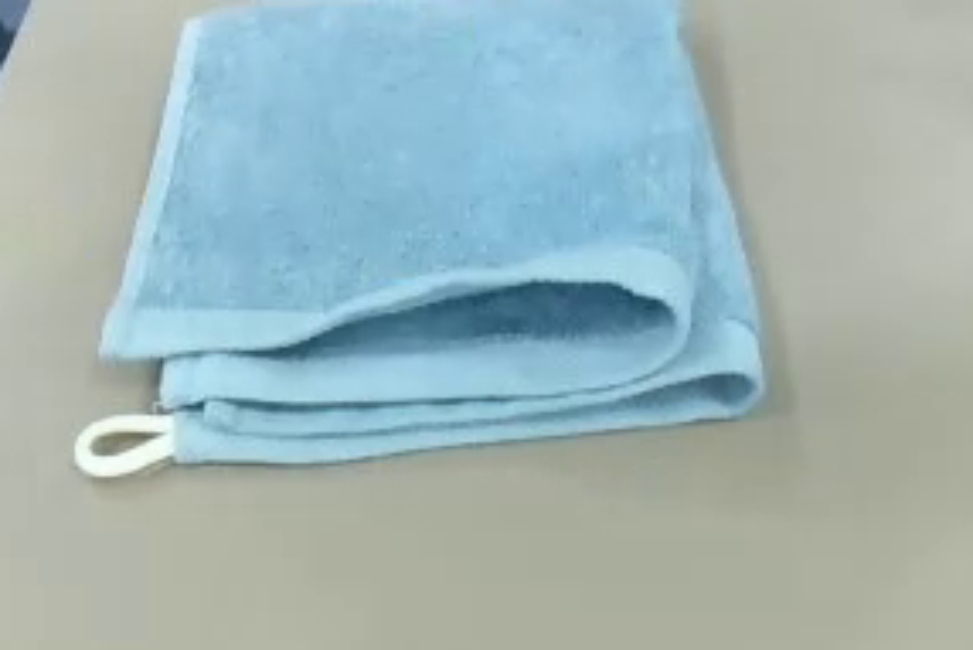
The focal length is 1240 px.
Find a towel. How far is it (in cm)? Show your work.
Location: (437, 219)
Endpoints: (131, 246), (724, 193)
Size in pixels = √((724 − 131)² + (246 − 193)²) = 595 px
True size ≈ 19.6 cm
Distance = focal length × true size ÷ size in pixels = 1240 × 19.6 ÷ 595 = 40.8 cm
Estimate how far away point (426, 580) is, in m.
0.33
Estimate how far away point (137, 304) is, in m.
0.39
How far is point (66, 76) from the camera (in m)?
0.45
